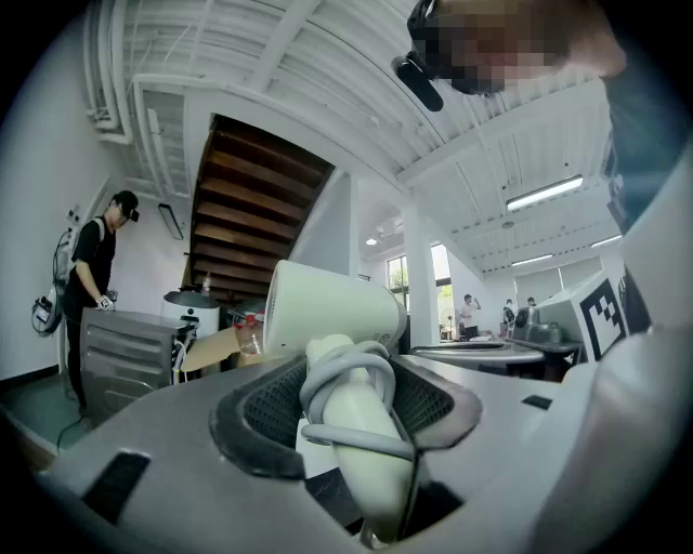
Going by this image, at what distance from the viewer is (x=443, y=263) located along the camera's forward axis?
5.361 m

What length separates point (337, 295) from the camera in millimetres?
110

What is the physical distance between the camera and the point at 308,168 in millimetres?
1456

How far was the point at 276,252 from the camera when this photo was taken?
2.030m

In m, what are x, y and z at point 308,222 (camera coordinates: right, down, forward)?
(-0.513, -0.697, 2.038)

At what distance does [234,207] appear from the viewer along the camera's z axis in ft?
5.027

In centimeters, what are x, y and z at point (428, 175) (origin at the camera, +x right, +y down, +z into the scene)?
(89.1, -110.6, 153.1)

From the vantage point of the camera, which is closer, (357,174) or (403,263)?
(357,174)

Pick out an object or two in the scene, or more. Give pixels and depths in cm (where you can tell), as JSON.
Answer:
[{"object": "cord", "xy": [360, 438]}, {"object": "hair dryer", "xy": [331, 308], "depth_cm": 10.6}]

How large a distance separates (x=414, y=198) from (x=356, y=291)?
7.076 feet

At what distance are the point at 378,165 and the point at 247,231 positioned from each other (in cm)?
168.1

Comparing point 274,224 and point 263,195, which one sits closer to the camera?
point 263,195

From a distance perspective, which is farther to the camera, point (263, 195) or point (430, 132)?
point (263, 195)

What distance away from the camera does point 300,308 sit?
97 millimetres

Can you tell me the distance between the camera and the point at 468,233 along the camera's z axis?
2.715 metres

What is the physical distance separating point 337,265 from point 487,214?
2.809 m

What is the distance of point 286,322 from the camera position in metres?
0.093

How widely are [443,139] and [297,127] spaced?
4.600 feet
